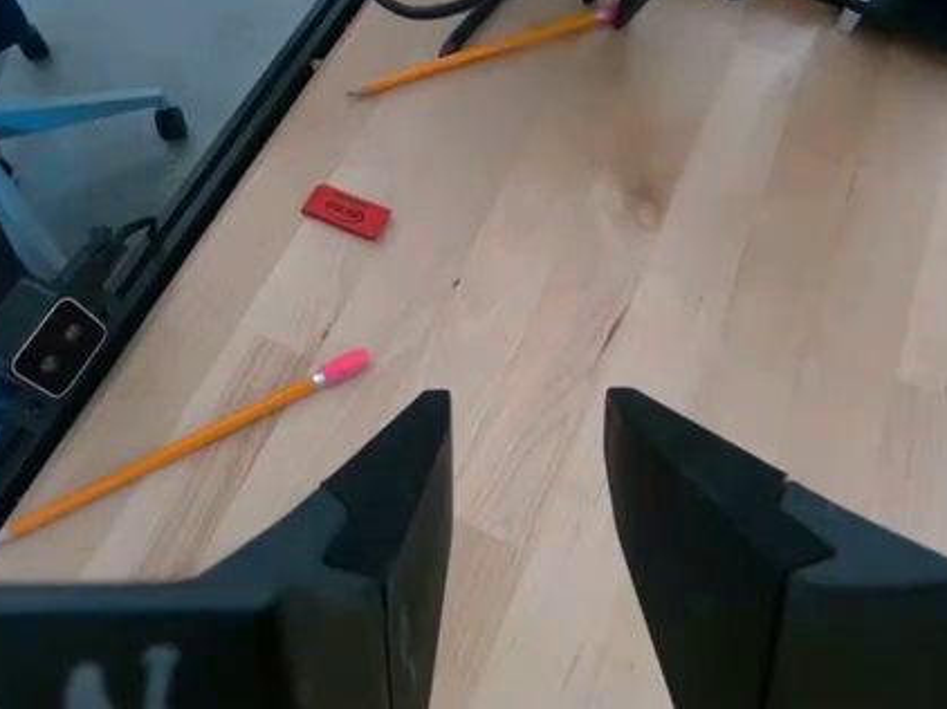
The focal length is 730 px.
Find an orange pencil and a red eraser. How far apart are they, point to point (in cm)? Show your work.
Orange pencil: at (351, 362), depth: about 37.8 cm
Red eraser: at (362, 216), depth: about 41.5 cm
Offset across the image: about 8.0 cm
Depth offset = 41.5 - 37.8 = 3.7 cm
Straight-line distance = sqrt(offset across the image^2 + depth offset^2) = sqrt(8.0^2 + 3.7^2) = 8.8 cm
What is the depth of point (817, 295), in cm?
40.3
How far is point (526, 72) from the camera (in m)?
0.468
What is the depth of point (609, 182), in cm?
43.3
